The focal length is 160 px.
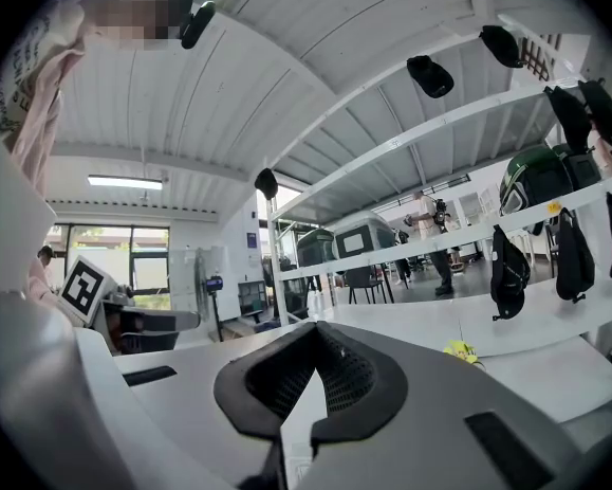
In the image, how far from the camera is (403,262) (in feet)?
11.036

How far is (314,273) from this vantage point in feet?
2.667

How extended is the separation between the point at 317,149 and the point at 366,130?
37.0 cm

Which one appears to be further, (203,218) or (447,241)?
(203,218)

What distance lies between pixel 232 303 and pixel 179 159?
10.261 feet

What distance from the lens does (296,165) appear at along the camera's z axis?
1214 mm

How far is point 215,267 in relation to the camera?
3.510m

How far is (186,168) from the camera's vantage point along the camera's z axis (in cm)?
193.8

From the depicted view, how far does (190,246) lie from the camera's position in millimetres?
3326

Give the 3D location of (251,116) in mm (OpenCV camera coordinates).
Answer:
(-686, -1549, 1591)

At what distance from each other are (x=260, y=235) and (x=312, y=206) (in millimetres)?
3856

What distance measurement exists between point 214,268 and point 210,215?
4.483ft

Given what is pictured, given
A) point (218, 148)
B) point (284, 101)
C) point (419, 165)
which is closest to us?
point (419, 165)

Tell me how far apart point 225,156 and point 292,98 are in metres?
1.317

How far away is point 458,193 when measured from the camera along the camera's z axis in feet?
12.476

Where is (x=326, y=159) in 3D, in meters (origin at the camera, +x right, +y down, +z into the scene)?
(0.156, -0.691, 1.186)

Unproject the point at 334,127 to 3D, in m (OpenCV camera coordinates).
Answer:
(0.174, -0.751, 0.874)

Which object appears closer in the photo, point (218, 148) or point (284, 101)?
point (284, 101)

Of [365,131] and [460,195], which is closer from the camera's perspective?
[365,131]

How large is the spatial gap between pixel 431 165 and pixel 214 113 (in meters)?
2.212

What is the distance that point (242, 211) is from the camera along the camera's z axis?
4454mm

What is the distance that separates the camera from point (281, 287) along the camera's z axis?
1052 millimetres

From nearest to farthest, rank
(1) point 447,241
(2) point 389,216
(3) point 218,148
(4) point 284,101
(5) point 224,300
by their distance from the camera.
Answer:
1. (1) point 447,241
2. (4) point 284,101
3. (3) point 218,148
4. (5) point 224,300
5. (2) point 389,216
